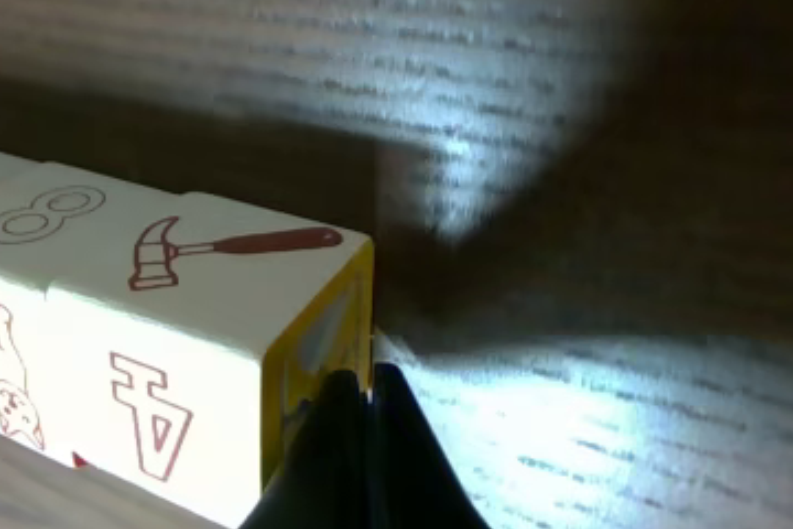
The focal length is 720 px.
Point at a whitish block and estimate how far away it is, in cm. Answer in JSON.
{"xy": [210, 320], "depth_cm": 7.9}
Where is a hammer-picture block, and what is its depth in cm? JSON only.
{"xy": [126, 320], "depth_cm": 8.1}
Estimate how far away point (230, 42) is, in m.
0.097
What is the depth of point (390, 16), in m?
0.085
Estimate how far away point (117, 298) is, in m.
0.083
